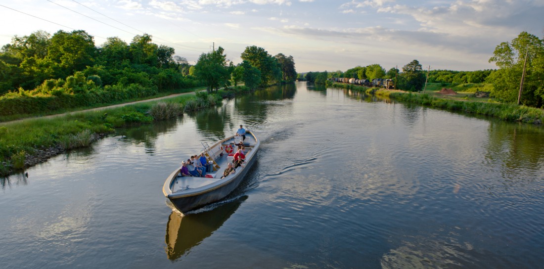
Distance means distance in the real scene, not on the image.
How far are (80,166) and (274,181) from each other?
11.0 meters

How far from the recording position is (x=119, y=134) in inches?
990

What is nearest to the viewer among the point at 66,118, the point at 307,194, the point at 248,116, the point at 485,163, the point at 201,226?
the point at 201,226

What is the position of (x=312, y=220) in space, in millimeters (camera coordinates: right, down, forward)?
(1510, 3234, 11359)

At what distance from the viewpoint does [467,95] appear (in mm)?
56031

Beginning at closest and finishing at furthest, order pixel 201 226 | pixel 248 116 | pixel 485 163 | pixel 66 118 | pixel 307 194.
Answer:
pixel 201 226 < pixel 307 194 < pixel 485 163 < pixel 66 118 < pixel 248 116

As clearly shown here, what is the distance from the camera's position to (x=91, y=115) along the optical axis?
83.9ft

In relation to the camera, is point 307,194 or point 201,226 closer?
point 201,226

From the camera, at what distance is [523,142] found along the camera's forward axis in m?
24.2

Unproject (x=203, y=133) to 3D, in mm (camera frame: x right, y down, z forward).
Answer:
(-5938, -64, 26094)

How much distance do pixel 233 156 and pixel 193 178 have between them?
496 cm

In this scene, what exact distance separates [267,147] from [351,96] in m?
55.8

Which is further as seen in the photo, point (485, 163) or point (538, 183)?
point (485, 163)

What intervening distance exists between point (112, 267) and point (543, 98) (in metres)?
46.9

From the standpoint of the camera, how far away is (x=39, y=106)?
26.1 meters

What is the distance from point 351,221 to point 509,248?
4990 mm

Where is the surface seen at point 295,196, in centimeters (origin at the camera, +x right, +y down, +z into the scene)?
(107, 274, 1348)

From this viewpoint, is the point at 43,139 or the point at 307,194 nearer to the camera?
the point at 307,194

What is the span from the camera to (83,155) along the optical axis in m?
19.1

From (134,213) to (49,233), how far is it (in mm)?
2641

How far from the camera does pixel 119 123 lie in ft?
90.4

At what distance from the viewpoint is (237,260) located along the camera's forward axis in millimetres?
9055

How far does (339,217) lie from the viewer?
11.6 meters
